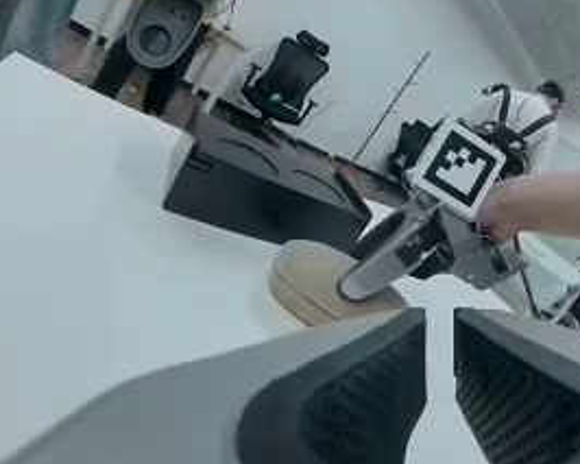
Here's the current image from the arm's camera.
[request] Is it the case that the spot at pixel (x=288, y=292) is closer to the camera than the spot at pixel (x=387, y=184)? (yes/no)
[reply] yes
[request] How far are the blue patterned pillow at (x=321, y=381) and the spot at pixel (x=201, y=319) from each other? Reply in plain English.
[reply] I can't see the blue patterned pillow here.
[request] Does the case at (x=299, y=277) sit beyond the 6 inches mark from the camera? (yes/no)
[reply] yes
